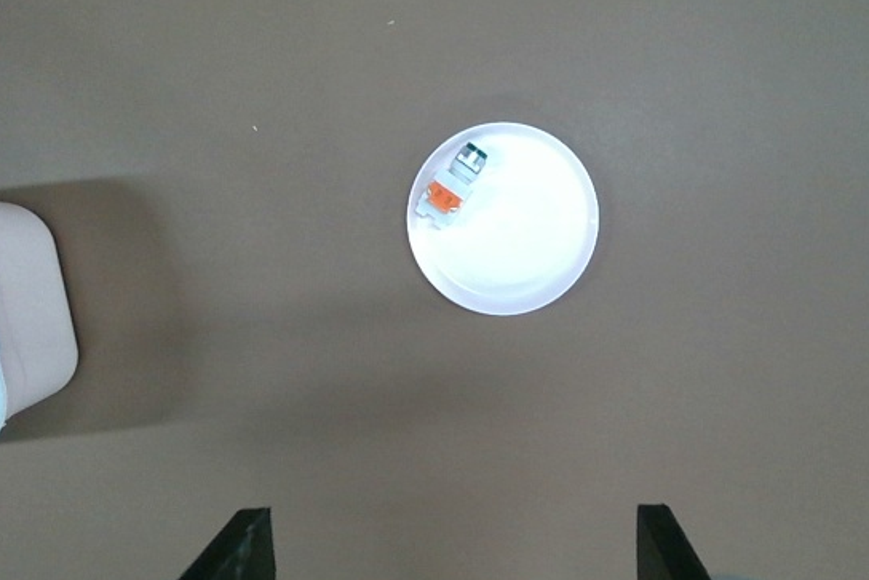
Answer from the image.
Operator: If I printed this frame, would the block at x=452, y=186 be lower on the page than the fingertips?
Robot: No.
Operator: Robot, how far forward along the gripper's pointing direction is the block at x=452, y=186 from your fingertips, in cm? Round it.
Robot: Around 43 cm to go.
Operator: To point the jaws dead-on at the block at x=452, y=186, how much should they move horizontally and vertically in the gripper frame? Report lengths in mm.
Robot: Move the gripper 25 mm left and 111 mm up.
